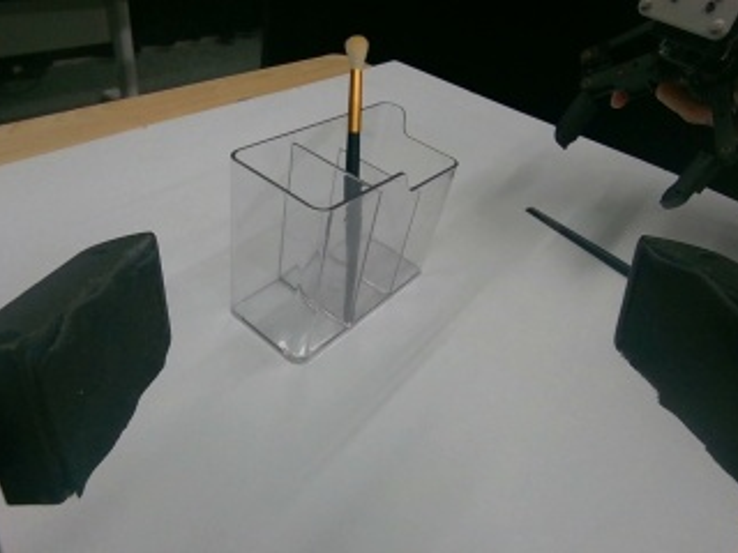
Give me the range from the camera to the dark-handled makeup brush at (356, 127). 285 mm
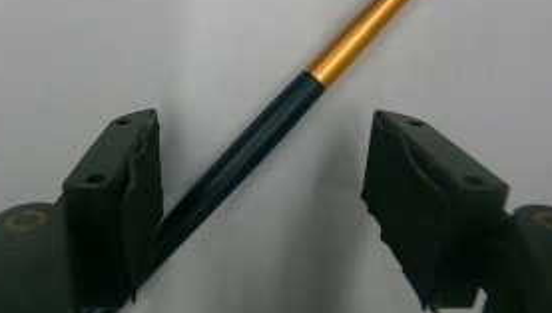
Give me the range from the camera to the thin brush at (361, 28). 109 mm
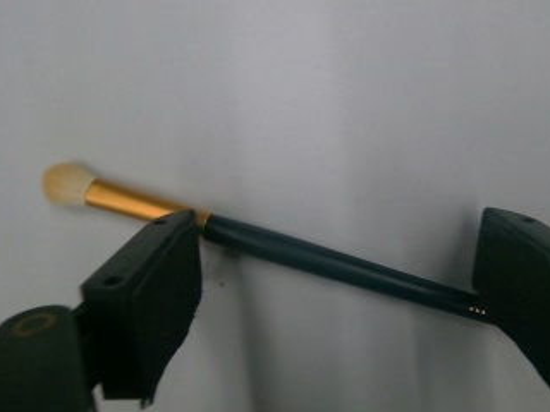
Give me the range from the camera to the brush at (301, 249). 102 mm
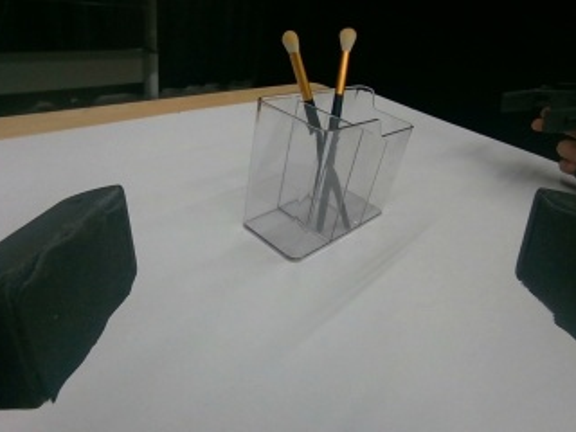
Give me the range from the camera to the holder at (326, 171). 250 mm
